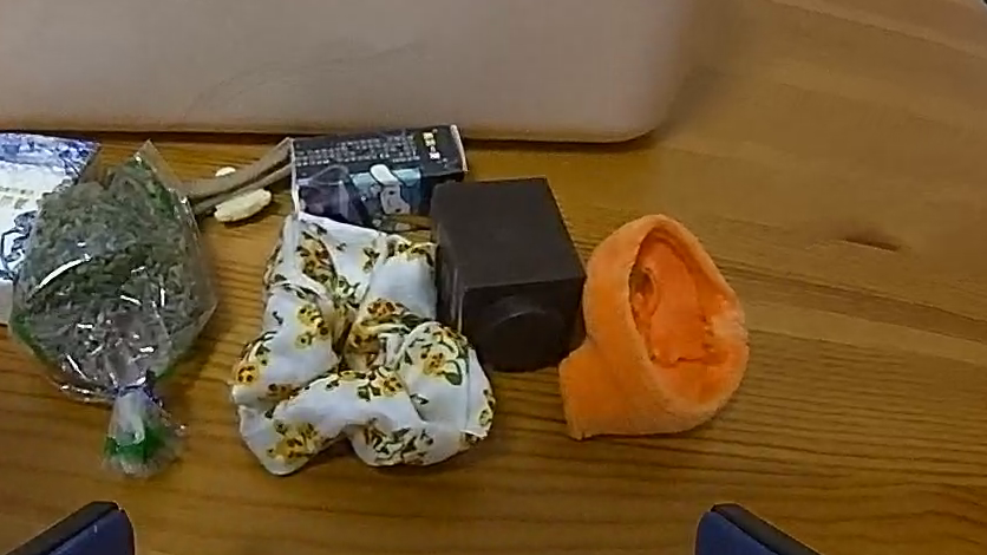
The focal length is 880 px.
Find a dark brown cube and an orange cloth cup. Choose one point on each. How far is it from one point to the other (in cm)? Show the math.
Dark brown cube: pixel (507, 253), depth ≈ 22.7 cm
Orange cloth cup: pixel (658, 360), depth ≈ 22.9 cm
Difference across the image ≈ 4.9 cm
Depth difference = 22.9 - 22.7 = 0.2 cm
Straight-line distance = √(difference across the image² + depth difference²) = √(4.9² + 0.2²) = 4.9 cm
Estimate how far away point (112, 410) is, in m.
0.212
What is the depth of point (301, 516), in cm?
20.8
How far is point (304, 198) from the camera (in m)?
0.255
